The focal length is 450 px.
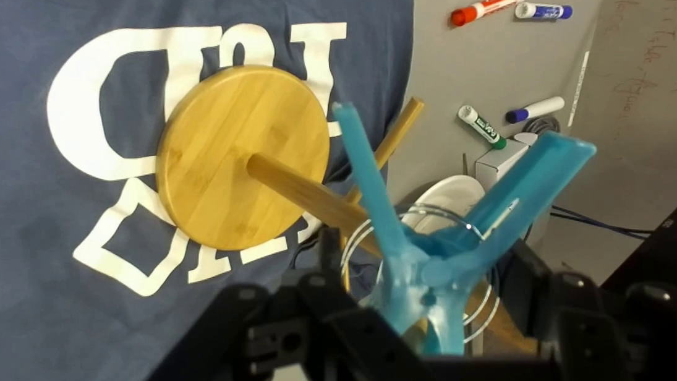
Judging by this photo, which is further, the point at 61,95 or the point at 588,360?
the point at 61,95

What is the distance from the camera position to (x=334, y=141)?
445mm

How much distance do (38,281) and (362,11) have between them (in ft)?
1.114

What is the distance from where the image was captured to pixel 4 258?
0.965 feet

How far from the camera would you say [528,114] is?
671 millimetres

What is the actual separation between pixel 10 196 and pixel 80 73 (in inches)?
3.56

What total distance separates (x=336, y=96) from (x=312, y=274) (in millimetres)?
323

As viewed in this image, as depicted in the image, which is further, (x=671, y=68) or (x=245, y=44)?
(x=671, y=68)

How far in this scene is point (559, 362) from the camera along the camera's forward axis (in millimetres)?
87

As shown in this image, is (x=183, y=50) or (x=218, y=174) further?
(x=218, y=174)

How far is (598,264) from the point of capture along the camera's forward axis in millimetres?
1142

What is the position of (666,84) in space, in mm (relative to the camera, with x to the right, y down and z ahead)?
(774, -250, 1093)

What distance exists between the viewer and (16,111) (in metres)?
0.269

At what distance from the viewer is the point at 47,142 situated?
0.286 m

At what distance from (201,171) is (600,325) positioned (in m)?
0.305

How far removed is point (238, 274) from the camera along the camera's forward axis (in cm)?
43.2

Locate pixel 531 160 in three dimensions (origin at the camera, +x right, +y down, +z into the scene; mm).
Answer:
(69, -11, 164)

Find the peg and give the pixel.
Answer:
(368, 176)
